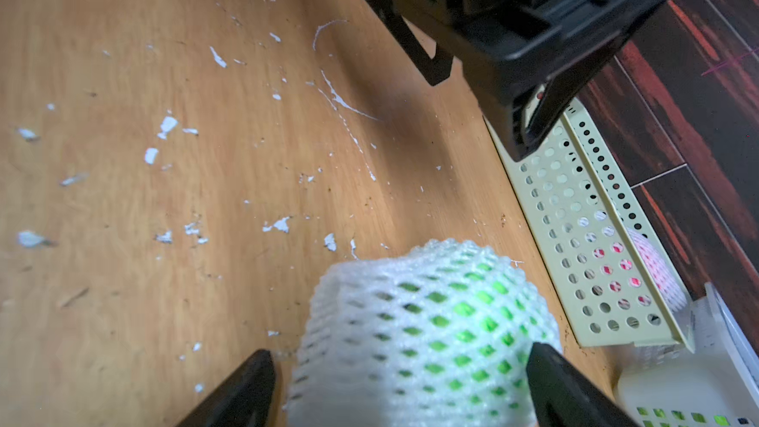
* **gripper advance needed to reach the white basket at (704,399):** 8 cm
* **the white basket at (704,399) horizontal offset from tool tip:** Right by 25 cm
